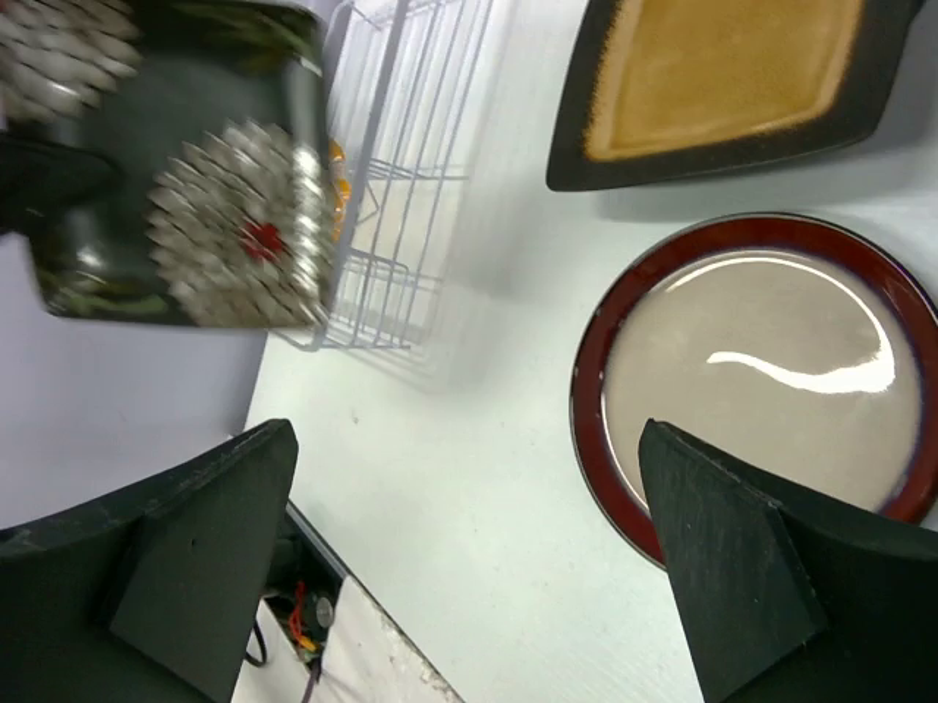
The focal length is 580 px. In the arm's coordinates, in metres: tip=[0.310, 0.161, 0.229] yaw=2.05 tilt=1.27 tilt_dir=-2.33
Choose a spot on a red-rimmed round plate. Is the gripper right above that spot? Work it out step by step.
Red-rimmed round plate: at (773, 336)
Spot straight below the gripper: (792, 467)
Offset right in the picture ≈ 0.001 m
Offset up in the picture ≈ 0.071 m
Picture right, in the arm's axes = (cos(yaw), sin(yaw)) = (cos(2.05), sin(2.05)) = (-0.461, 0.887)
Picture up, in the arm's axes = (-sin(yaw), cos(yaw)) = (-0.887, -0.461)
Move = offset right · picture right + offset up · picture up = 0.001 · (-0.461, 0.887) + 0.071 · (-0.887, -0.461) = (-0.063, -0.032) m
Target = tip + move = (0.310, 0.161) + (-0.063, -0.032) = (0.247, 0.129) m
Distance to move = √((-0.063)² + (-0.032)²) = 0.071 m
Lined up (within 0.02 m)? 0.071 ≥ 0.02, so no
